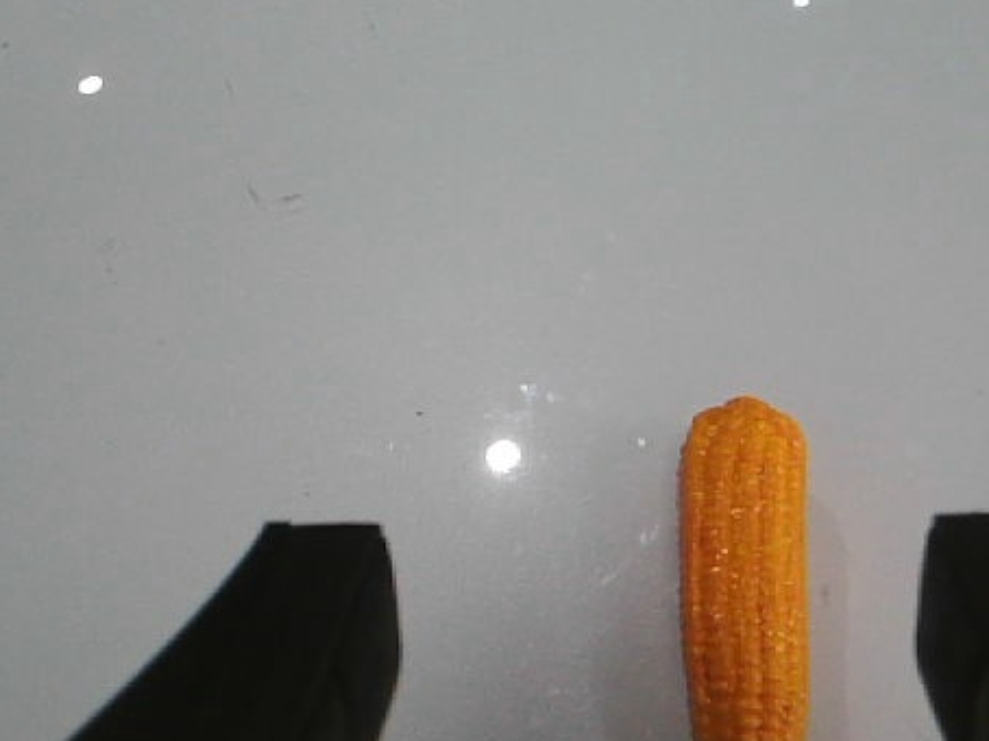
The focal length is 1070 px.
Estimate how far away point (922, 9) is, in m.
0.57
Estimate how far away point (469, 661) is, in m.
0.39
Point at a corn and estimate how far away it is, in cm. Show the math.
Position in the image: (743, 600)
Edges: (682, 607), (806, 604)
Size in pixels = √((806 − 682)² + (607 − 604)²) = 124 px
Physical size ≈ 4.0 cm
Depth = focal length × physical size / size in pixels = 1070 × 4.0 / 124 = 34.5 cm
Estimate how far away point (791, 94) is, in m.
0.54
